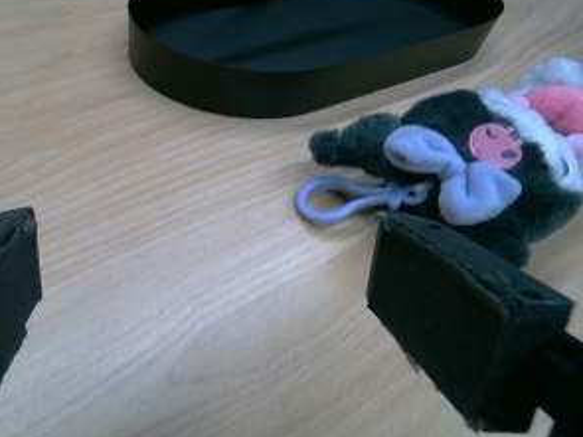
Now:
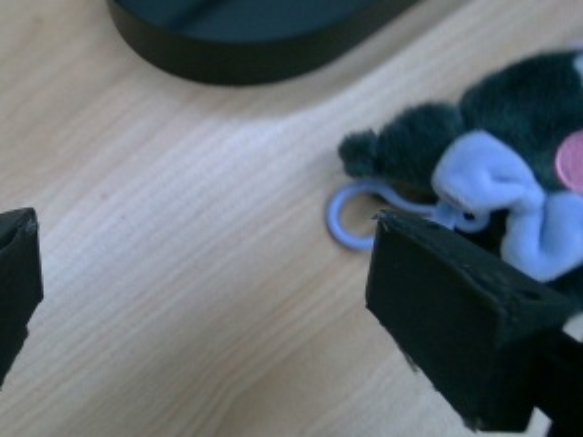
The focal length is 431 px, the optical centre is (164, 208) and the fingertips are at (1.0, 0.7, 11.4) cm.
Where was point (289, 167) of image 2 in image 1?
[265, 168]
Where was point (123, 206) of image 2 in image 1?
[119, 171]
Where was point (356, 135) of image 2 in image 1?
[324, 130]
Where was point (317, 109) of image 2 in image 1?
[291, 137]
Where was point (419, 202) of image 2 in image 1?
[374, 187]
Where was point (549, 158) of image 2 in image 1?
[465, 140]
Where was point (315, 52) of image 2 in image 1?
[295, 99]
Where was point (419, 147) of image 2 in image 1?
[372, 136]
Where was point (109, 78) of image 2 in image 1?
[120, 94]
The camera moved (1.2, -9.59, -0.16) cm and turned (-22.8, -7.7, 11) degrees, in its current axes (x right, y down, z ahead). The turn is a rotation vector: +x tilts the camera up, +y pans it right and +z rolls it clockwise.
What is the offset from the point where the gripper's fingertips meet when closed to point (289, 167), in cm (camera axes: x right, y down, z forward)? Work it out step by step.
Same point in image 1: (265, 168)
Lens distortion: small
Corrected for the turn = (265, 168) rotated by (22.8, 7.7, -11) degrees = (318, -58)
Disparity in y = -58 - 167 = -225 px
Pixels from centre = -58 - 208 = -266 px
Depth = (focal length · move down - pixels from centre · move ahead) / disparity = (431 · (-9.59) - (-266) · (-0.16)) / (-225) = (-4133.29 - 42.56) / (-225) = -4175.85 / (-225) = 18.6 cm
Right of the camera = (x - centre x) · depth / focal length = (289 - 164) · 18.6 / 431 = 5.4 cm
Down from the camera = (y - centre y) · depth / focal length = (167 - 208) · 18.6 / 431 = -1.8 cm
Offset = (right, down, depth) - fingertips = (5.4, -1.8, 18.6) - (1.0, 0.7, 11.4) = (4.4, -2.5, 7.2) cm
If I closed now, would that point be between the fingertips? no
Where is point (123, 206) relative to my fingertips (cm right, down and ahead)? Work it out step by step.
Same point in image 1: (119, 171)
Lens distortion: small
Corrected for the turn = (119, 171) rotated by (22.8, 7.7, -11) degrees = (151, -11)
Disparity in y = -11 - 206 = -217 px
Pixels from centre = -11 - 208 = -219 px
Depth = (focal length · move down - pixels from centre · move ahead) / disparity = (431 · (-9.59) - (-219) · (-0.16)) / (-217) = (-4133.29 - 35.04) / (-217) = -4168.33 / (-217) = 19.2 cm
Right of the camera = (x - centre x) · depth / focal length = (123 - 164) · 19.2 / 431 = -1.8 cm
Down from the camera = (y - centre y) · depth / focal length = (206 - 208) · 19.2 / 431 = -0.1 cm
Offset = (right, down, depth) - fingertips = (-1.8, -0.1, 19.2) - (1.0, 0.7, 11.4) = (-2.8, -0.8, 7.8) cm
If I closed now, would that point be between the fingertips? no
